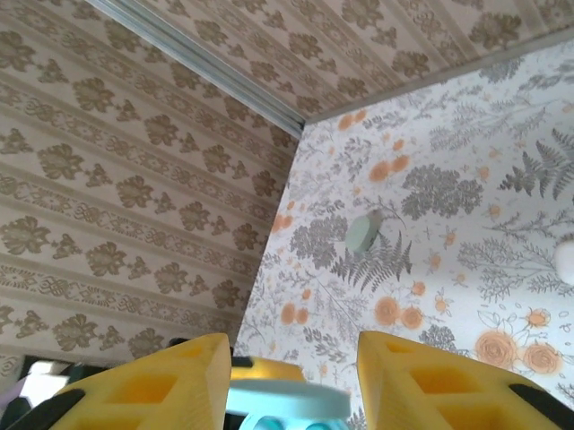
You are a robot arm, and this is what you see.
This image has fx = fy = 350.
Prompt: Depth estimate for pixel 105,194, please. Answer in a sentence.
Response: It's 671 mm away.

Prompt: Compute the depth of pixel 514,291 in camera coordinates. Tell me briefly.
Response: 378 mm, roughly.

Prompt: what's the real distance pixel 343,227 to pixel 105,194
Tell me briefly.
Response: Just about 457 mm.

Prompt: how far away is pixel 343,227 from the camera in this shot
Tell me briefly.
Response: Maybe 626 mm.

Prompt: What is the distance between the camera and pixel 468,229? Answer in a sentence.
Response: Pixel 468,229 sits about 444 mm away.

Prompt: What's the depth to pixel 147,169? Answer in a sentence.
Response: Its depth is about 717 mm.

Prompt: Is pixel 301,215 less than 400 mm from the camera? Write 1 for yes and 0 for no.
Response: 0

